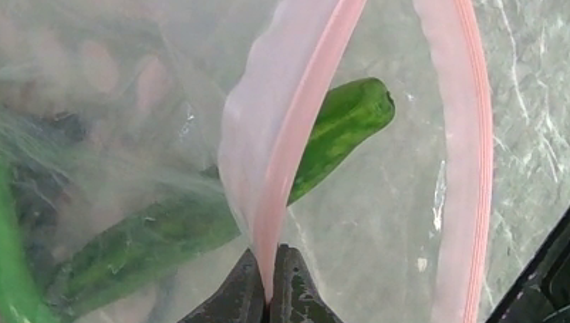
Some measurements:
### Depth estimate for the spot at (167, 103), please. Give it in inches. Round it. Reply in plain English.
Looking through the camera, the spot at (167, 103) is about 16 inches away.

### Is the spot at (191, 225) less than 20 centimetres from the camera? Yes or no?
No.

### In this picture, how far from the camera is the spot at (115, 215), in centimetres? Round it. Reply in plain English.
In this image, the depth of the spot at (115, 215) is roughly 38 centimetres.

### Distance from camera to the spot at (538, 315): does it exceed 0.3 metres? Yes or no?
Yes.

